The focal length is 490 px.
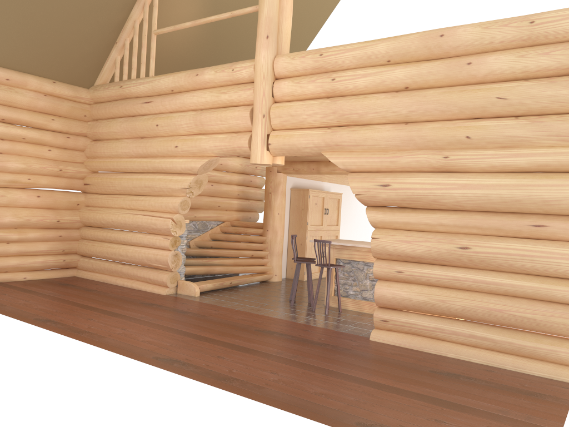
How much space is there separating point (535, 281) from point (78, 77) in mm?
10115

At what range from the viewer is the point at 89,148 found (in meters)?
11.4

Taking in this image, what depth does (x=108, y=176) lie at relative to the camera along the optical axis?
11.1 meters

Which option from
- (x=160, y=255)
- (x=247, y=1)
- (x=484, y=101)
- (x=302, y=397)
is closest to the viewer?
(x=302, y=397)

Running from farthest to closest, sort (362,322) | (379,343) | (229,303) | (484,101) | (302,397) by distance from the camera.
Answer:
1. (229,303)
2. (362,322)
3. (379,343)
4. (484,101)
5. (302,397)

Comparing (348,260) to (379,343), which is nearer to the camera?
(379,343)

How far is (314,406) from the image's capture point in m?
4.61

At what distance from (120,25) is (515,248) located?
9.32m

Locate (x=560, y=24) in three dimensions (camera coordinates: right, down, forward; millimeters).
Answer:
(3363, -2300, 6007)

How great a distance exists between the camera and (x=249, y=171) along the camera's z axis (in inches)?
535

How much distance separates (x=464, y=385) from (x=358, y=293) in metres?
3.94

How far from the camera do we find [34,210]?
420 inches

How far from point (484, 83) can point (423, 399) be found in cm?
422

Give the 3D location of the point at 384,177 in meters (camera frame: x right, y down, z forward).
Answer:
(1.47, -0.52, 7.21)

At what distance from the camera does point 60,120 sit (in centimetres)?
1097

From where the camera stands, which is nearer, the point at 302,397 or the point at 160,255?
the point at 302,397

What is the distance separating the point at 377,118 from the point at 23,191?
773cm

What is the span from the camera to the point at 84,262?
37.6 feet

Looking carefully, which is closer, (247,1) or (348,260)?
(348,260)

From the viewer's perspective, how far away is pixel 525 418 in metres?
4.60

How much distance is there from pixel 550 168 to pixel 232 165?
27.3ft

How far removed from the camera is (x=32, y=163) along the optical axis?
10523 mm

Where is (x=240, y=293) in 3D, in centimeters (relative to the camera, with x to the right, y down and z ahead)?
(-92, 170, 1042)
